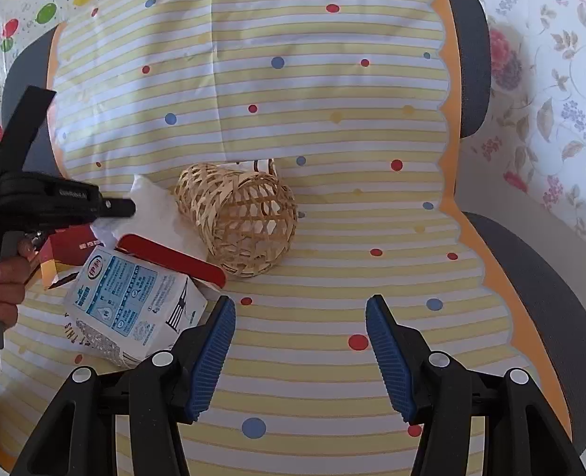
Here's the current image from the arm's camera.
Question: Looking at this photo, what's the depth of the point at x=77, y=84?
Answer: 10.8 in

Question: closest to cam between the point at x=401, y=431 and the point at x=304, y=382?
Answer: the point at x=401, y=431

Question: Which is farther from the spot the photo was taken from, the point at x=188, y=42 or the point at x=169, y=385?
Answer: the point at x=188, y=42

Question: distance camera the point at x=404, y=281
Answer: 9.9 in

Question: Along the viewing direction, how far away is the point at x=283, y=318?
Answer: 8.9 in

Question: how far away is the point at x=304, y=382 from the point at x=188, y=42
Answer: 13.8 in

